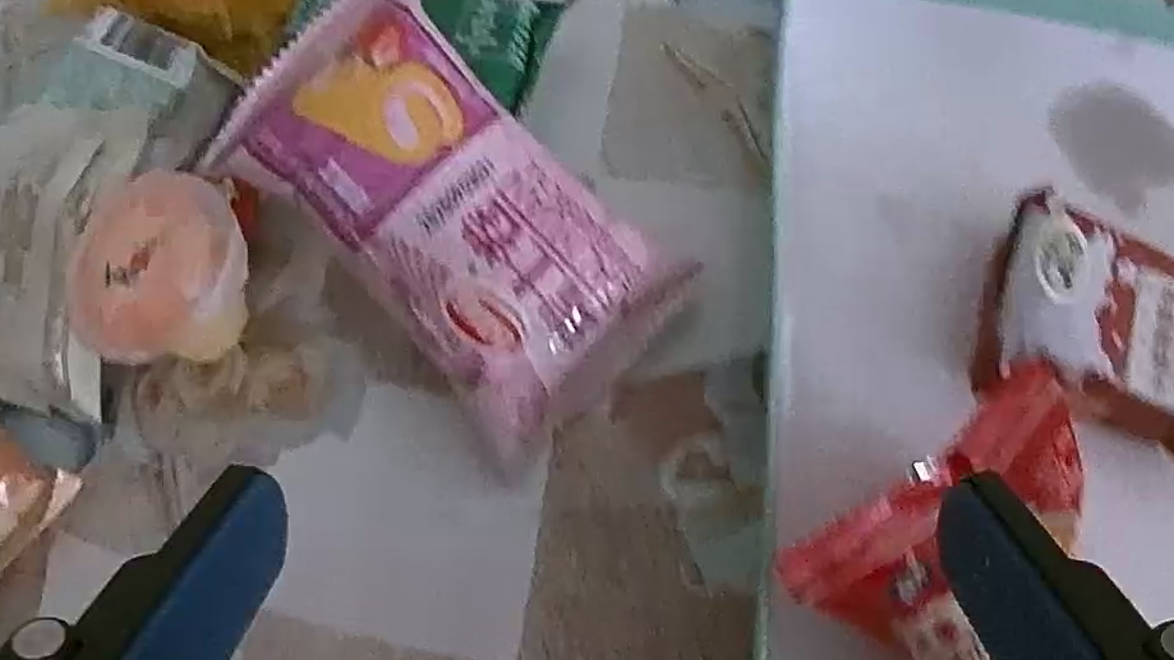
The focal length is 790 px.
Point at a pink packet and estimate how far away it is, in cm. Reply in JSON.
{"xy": [524, 290], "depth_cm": 15.5}
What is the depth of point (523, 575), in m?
0.163
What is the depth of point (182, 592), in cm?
7.3
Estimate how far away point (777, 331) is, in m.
0.173
